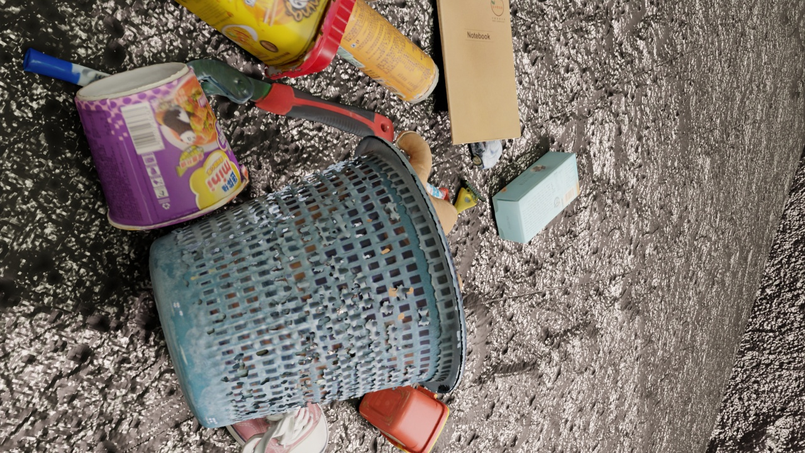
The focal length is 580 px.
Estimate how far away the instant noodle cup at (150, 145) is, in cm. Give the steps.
Edge pixels: (137, 68), (181, 222)
Actual span across the view ≈ 12.3 cm
Span in the image = √((181 − 137)² + (222 − 68)²) = 160 px
Distance from the camera = focal length × actual span ÷ span in the image = 580 × 12.3 ÷ 160 = 44.6 cm
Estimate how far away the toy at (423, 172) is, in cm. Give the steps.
Edge pixels: (362, 139), (455, 223)
Actual span across the view ≈ 14.5 cm
Span in the image = √((455 − 362)² + (223 − 139)²) = 125 px
Distance from the camera = focal length × actual span ÷ span in the image = 580 × 14.5 ÷ 125 = 67.3 cm
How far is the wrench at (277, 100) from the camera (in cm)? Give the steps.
Edge pixels: (193, 71), (394, 130)
Actual span across the view ≈ 21.0 cm
Span in the image = √((394 − 193)² + (130 − 71)²) = 209 px
Distance from the camera = focal length × actual span ÷ span in the image = 580 × 21.0 ÷ 209 = 58.3 cm
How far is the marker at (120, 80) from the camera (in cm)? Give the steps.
Edge pixels: (25, 55), (189, 71)
Actual span across the view ≈ 13.4 cm
Span in the image = √((189 − 25)² + (71 − 55)²) = 165 px
Distance from the camera = focal length × actual span ÷ span in the image = 580 × 13.4 ÷ 165 = 47.1 cm
